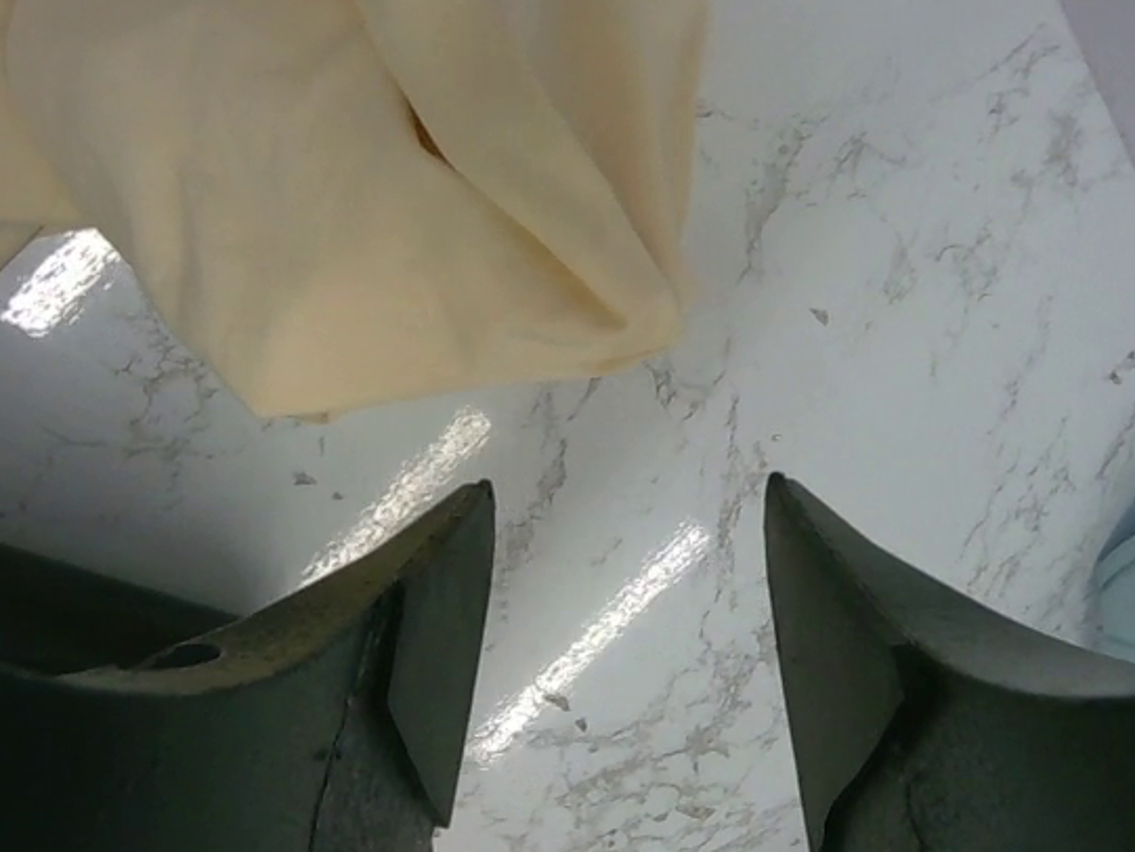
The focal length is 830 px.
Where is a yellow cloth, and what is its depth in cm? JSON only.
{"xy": [374, 129], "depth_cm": 17.9}
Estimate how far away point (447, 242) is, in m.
0.185
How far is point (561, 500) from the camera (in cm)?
36.9
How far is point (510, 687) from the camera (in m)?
0.397
